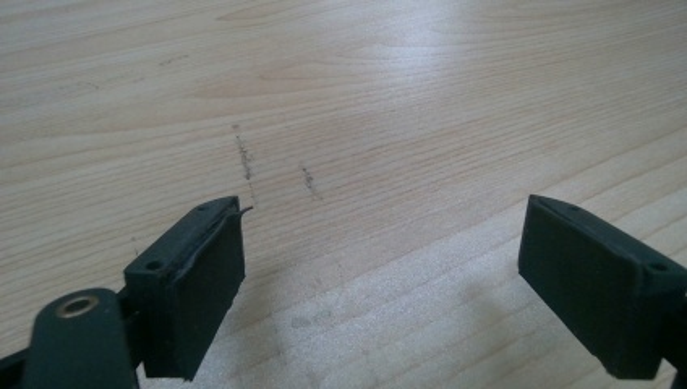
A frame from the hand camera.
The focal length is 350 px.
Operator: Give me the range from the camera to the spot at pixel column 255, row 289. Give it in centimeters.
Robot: 11.1 centimeters
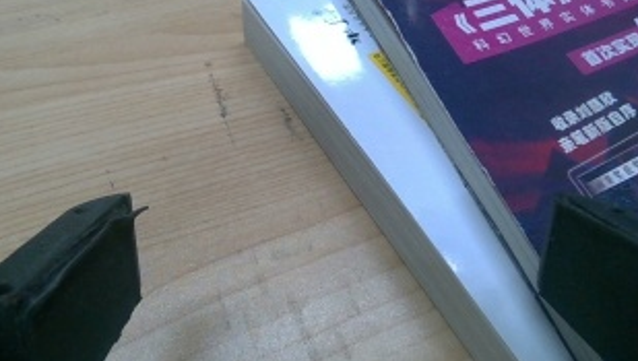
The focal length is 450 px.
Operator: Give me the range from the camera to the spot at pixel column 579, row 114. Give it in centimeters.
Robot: 13.6 centimeters
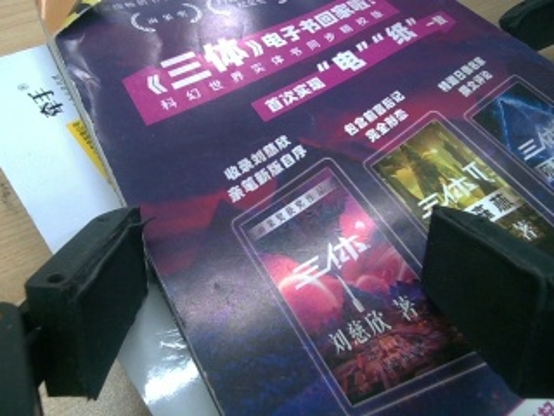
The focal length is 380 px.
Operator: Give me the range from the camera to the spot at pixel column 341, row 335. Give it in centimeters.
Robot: 8.2 centimeters
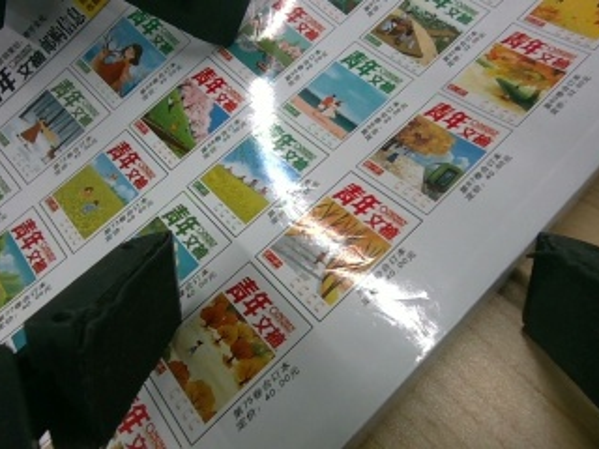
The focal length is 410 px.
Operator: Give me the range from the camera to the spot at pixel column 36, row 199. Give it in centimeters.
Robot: 14.0 centimeters
